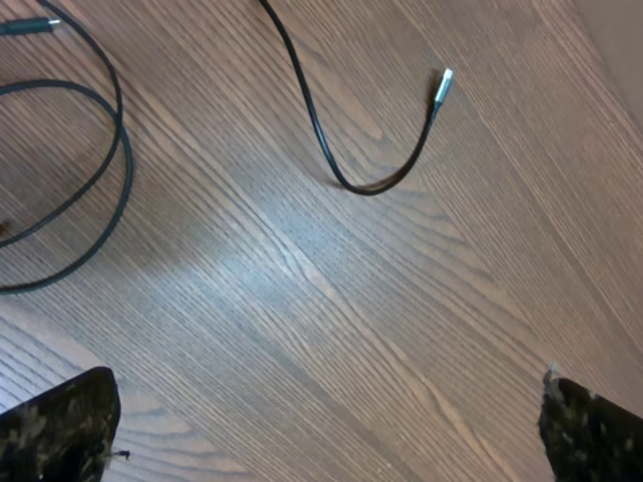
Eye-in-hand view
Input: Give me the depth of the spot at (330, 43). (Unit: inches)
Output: Roughly 13.9 inches.
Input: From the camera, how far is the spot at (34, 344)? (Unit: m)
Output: Roughly 0.306 meters.
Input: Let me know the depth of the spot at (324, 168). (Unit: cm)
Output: Its depth is about 36.3 centimeters.
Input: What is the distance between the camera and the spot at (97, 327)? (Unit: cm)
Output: Roughly 31.9 centimeters from the viewpoint.
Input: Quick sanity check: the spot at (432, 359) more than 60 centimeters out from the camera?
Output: no
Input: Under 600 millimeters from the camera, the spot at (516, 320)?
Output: yes
